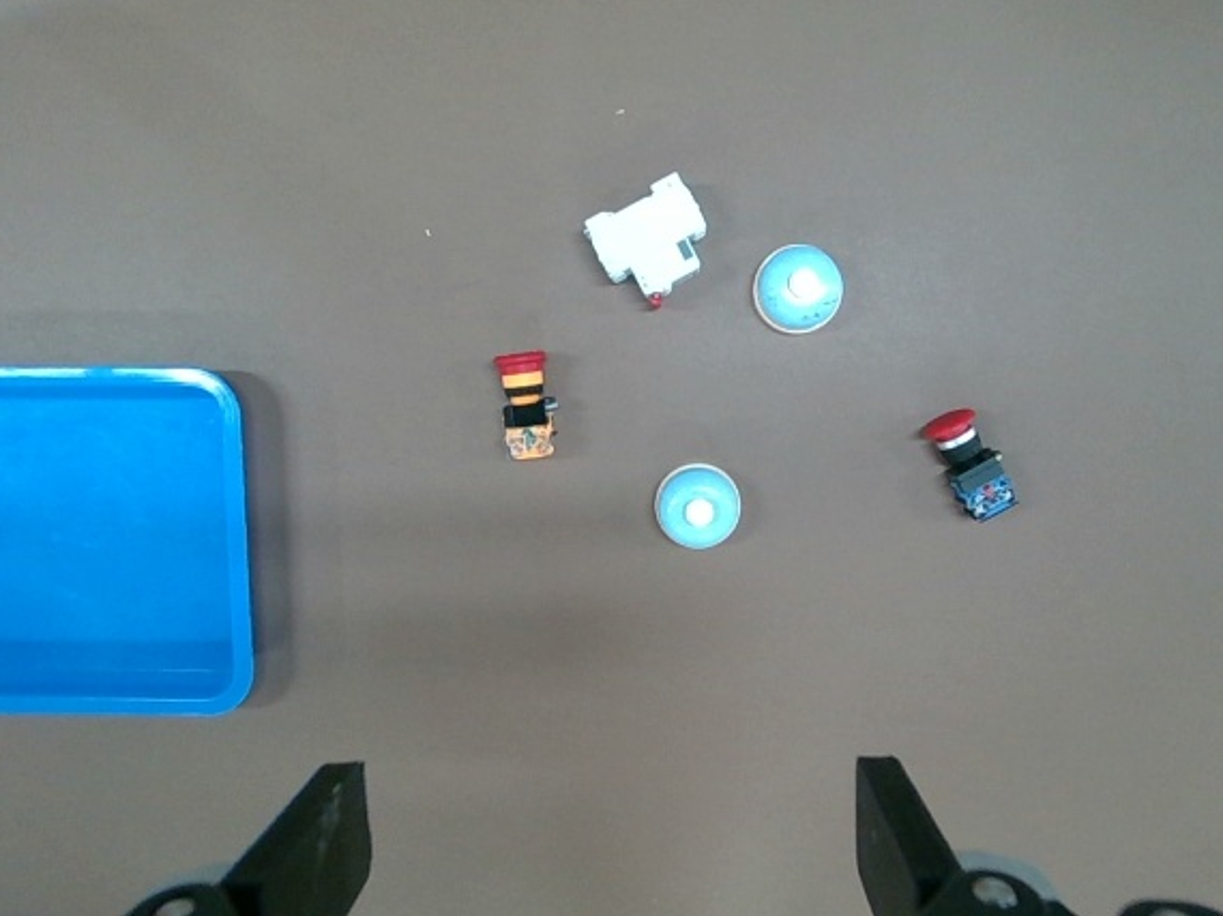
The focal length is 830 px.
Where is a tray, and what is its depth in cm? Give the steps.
Location: (110, 475)
Endpoints: (113, 367), (113, 713)
Span in pixels = 713 - 367 = 346 px
True span ≈ 26.1 cm
Depth = focal length * true span / span in pixels = 830 * 26.1 / 346 = 62.6 cm
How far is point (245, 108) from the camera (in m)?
0.606
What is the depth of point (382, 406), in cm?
62.8
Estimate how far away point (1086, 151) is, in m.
0.597
